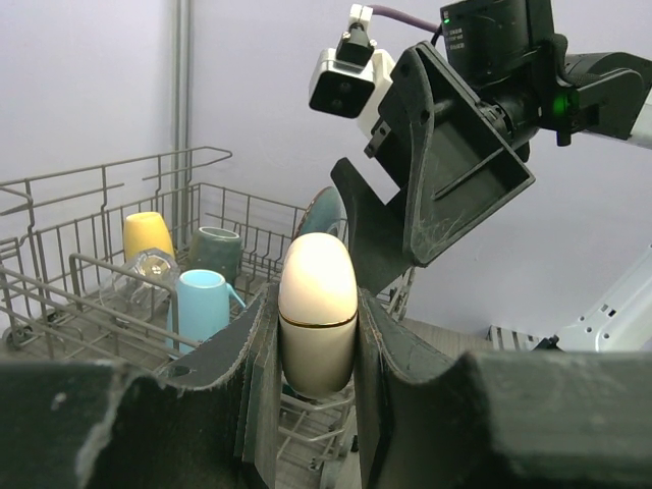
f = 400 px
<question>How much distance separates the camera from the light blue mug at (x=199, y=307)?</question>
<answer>49.6 centimeters.</answer>
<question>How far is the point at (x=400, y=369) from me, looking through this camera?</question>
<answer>7.3 centimeters.</answer>
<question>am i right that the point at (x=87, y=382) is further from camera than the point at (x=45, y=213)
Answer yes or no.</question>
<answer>No.</answer>
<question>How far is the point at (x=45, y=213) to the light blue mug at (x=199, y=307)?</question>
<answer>28.4 centimeters.</answer>
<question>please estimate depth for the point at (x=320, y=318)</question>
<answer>10.3 centimeters.</answer>
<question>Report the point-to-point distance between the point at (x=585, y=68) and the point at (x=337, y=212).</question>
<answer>43.9 centimeters.</answer>
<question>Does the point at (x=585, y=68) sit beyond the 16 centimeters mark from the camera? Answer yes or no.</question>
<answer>Yes.</answer>
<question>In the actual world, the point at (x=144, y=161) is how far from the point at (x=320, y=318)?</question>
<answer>75.2 centimeters.</answer>
